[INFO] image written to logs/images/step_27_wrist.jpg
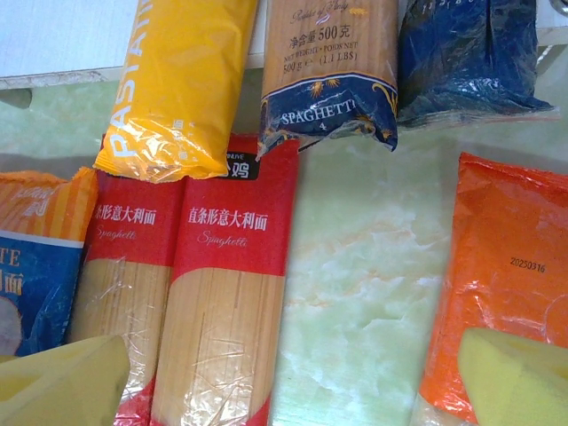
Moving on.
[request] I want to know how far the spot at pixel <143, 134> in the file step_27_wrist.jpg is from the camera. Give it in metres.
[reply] 0.193 metres
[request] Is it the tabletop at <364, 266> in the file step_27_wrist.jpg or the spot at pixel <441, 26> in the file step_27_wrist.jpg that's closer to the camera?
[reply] The spot at pixel <441, 26> in the file step_27_wrist.jpg
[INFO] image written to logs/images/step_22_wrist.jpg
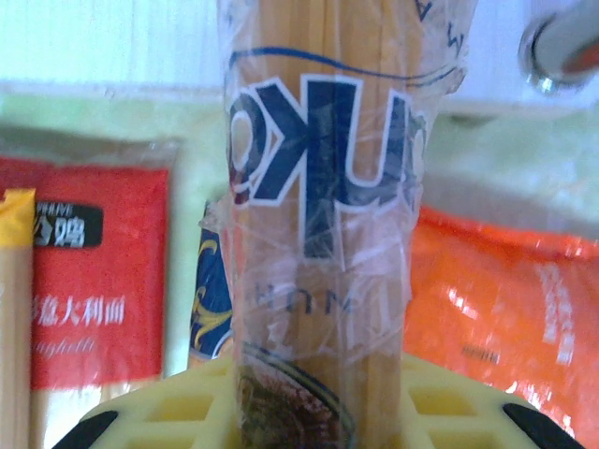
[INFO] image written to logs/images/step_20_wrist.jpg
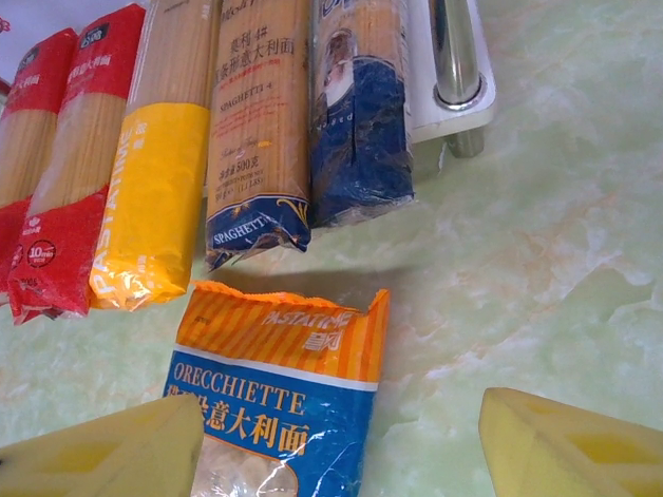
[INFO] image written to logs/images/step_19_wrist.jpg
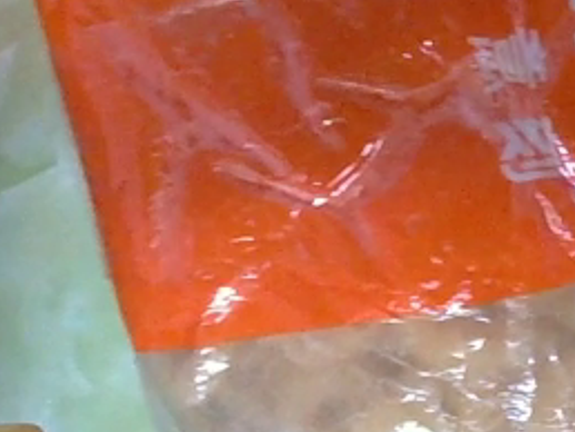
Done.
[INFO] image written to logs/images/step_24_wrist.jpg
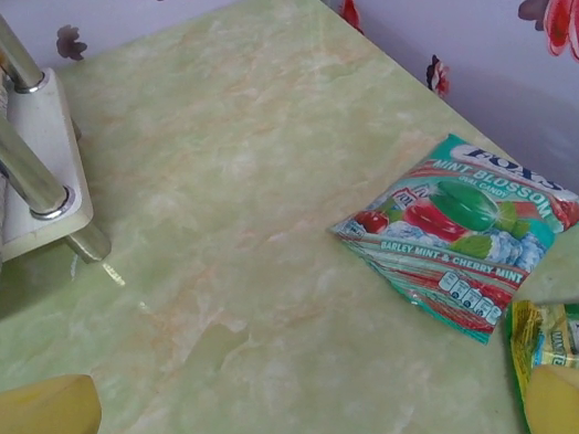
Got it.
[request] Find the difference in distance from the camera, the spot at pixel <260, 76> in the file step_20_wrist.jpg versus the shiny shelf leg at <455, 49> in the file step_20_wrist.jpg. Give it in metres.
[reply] 0.066 metres
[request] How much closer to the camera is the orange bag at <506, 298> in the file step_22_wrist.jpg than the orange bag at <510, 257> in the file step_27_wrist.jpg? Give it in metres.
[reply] 0.032 metres
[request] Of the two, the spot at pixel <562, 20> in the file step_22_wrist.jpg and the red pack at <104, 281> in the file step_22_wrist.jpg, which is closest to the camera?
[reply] The spot at pixel <562, 20> in the file step_22_wrist.jpg
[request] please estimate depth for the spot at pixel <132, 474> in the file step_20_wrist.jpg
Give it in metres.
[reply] 0.064 metres
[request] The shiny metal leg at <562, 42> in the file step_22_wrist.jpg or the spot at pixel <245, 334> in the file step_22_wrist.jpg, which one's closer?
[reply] The spot at pixel <245, 334> in the file step_22_wrist.jpg
